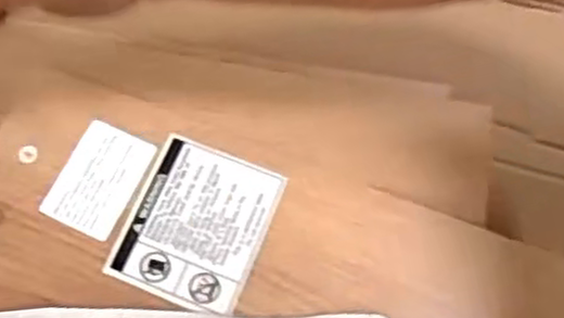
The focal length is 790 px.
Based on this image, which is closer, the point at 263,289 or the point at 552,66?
the point at 263,289

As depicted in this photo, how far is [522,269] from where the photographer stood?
16.54 inches

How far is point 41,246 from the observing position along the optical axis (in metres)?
0.411

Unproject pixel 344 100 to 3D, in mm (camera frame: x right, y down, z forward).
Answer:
(36, -34, 459)

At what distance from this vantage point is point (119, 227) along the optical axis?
419 millimetres

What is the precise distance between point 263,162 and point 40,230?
4.91 inches

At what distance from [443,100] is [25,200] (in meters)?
0.241

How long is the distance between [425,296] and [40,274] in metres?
0.198

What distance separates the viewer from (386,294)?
1.353ft

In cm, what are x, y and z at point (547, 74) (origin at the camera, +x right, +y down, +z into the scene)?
(15.9, -5.1, 48.6)

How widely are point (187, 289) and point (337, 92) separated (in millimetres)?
143

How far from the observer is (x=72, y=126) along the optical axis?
43.7 cm

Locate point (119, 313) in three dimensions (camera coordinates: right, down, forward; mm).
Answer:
(-82, 78, 398)

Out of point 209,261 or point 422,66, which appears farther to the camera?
point 422,66

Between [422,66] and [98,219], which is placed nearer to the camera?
[98,219]

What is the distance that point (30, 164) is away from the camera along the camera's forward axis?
42.9 cm

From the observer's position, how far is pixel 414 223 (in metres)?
0.428

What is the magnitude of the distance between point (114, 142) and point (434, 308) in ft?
0.626

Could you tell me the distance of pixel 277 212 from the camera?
16.77 inches

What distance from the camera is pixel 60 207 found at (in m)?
0.420

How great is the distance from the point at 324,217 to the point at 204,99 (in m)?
0.096
